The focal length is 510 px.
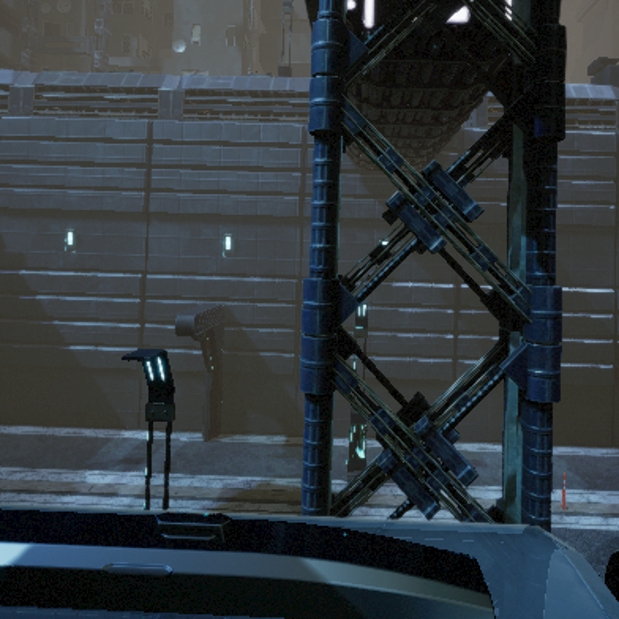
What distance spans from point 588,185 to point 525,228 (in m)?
14.9

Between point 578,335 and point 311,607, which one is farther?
point 578,335

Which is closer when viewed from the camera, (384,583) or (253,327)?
(384,583)

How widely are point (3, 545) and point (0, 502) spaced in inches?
553

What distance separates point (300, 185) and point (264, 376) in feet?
24.5

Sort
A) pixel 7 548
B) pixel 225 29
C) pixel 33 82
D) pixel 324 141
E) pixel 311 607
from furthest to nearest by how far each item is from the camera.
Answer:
pixel 225 29 → pixel 33 82 → pixel 324 141 → pixel 7 548 → pixel 311 607

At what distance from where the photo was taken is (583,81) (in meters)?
52.0

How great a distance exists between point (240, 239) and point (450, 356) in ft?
30.1

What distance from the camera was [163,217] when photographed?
1986 centimetres

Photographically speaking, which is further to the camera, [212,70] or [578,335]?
[212,70]

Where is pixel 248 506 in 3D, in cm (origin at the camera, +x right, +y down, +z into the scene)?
(-158, 523, 1500)

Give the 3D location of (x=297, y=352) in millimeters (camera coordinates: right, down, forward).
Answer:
(-381, 1542, 20160)

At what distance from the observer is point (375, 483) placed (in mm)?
7110

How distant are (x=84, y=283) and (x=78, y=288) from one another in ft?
0.99

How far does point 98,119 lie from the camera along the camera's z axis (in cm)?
1953

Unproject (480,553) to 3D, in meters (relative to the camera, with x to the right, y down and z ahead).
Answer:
(4.12, 5.67, 12.67)

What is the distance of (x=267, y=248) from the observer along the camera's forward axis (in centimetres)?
1960

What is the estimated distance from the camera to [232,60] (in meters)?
30.9

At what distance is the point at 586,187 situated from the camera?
1789 cm

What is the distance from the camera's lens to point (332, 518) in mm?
7211

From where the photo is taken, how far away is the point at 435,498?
20.1ft

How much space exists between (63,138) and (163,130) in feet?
12.9

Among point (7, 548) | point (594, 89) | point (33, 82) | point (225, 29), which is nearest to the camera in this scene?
point (7, 548)
